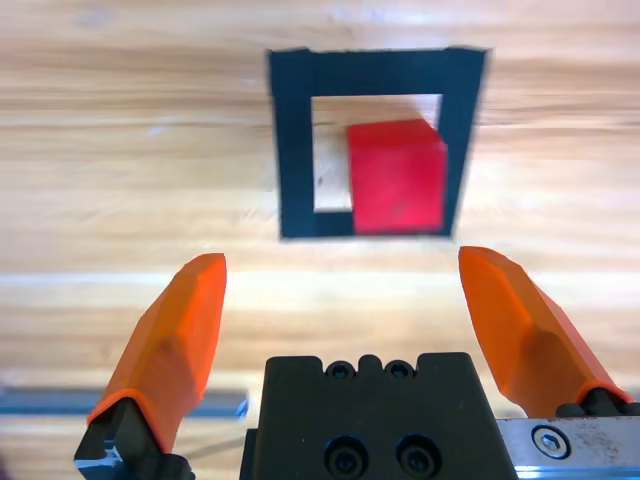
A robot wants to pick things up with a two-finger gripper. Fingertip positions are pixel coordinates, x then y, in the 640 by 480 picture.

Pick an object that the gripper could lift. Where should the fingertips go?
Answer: [[325, 169], [451, 160]]

